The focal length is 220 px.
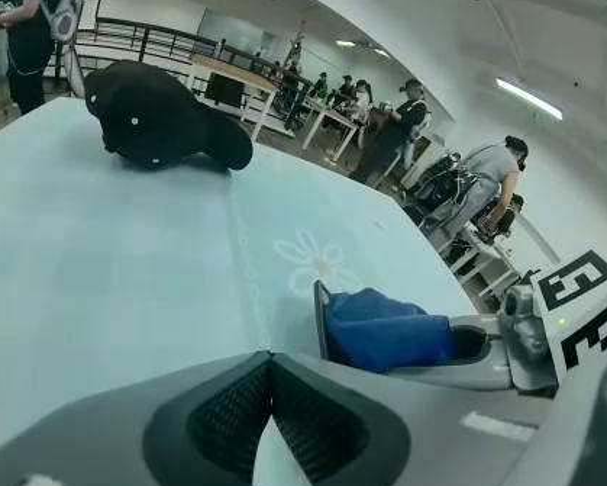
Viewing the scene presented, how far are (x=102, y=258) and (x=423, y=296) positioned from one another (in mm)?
542

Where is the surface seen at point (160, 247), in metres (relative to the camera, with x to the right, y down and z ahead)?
(-0.156, 0.005, 0.207)

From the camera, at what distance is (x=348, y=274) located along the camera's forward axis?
0.353 metres

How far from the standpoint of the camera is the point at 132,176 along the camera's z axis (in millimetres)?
253

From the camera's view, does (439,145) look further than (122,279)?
Yes

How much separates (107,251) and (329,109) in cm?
386.2

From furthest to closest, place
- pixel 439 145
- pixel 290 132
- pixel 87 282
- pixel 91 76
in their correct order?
pixel 439 145 > pixel 290 132 > pixel 91 76 > pixel 87 282

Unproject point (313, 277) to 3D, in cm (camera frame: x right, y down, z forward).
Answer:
(1.5, 4.8, 30.4)

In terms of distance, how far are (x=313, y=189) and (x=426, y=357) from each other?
0.450 meters

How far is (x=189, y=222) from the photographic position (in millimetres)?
254

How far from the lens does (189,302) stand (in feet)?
0.608

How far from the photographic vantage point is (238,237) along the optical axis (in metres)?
0.284

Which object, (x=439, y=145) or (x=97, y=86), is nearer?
(x=97, y=86)

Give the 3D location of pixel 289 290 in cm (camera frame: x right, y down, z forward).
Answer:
(-1.7, 5.9, 26.4)

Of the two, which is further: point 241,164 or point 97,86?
point 241,164

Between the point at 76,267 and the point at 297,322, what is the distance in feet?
0.774

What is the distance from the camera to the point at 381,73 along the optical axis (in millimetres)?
4269

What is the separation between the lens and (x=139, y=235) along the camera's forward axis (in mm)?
201

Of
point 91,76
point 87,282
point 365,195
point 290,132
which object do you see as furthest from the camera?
point 290,132

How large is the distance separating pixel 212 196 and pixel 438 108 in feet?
20.427

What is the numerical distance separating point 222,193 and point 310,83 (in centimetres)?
361.9

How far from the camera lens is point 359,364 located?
0.158 m

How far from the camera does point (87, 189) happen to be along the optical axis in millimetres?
195
